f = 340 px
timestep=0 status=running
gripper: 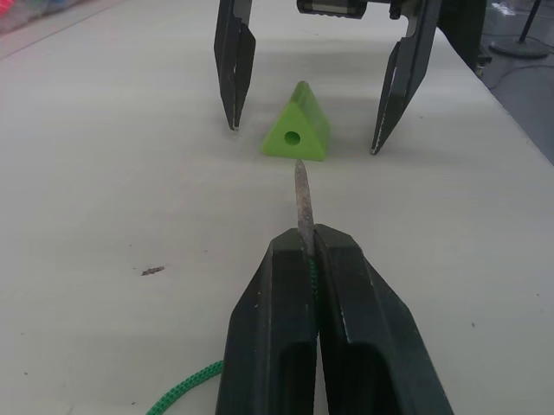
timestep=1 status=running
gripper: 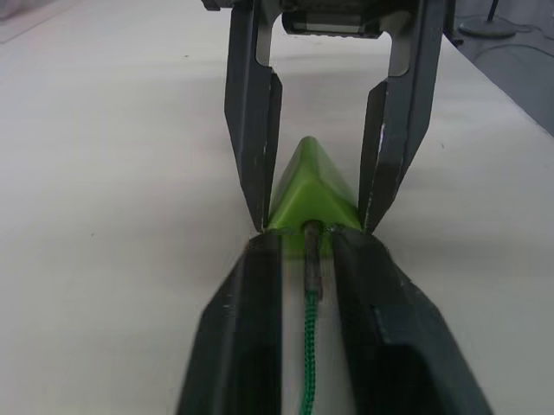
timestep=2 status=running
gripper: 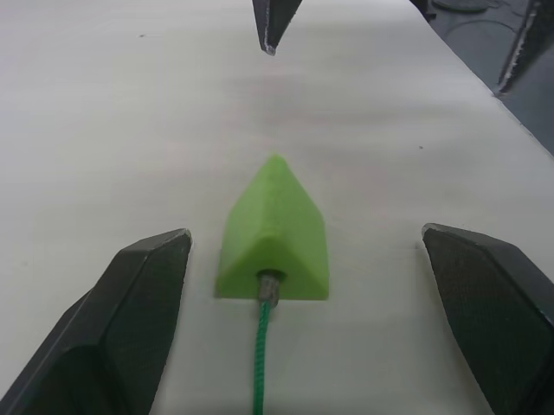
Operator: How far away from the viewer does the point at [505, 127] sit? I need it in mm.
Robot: roughly 155 mm
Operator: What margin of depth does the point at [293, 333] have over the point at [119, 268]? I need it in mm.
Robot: roughly 24 mm
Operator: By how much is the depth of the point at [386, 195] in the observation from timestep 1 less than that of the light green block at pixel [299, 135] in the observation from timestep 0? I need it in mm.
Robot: 63 mm
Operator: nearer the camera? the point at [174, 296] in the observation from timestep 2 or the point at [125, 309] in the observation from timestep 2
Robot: the point at [125, 309] in the observation from timestep 2
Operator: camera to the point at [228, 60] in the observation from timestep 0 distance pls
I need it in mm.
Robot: roughly 168 mm
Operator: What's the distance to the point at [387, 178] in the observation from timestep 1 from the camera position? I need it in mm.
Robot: roughly 101 mm
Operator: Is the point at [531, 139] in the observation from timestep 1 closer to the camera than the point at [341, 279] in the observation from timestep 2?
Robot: no
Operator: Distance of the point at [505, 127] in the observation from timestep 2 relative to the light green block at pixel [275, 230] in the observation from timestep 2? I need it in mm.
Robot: roughly 138 mm
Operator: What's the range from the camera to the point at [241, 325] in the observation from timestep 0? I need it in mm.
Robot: roughly 65 mm
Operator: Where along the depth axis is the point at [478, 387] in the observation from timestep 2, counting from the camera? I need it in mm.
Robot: roughly 80 mm
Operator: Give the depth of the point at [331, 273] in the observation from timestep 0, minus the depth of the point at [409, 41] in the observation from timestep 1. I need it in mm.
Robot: -25 mm
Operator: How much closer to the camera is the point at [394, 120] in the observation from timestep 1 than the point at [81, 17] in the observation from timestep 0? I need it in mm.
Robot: 353 mm
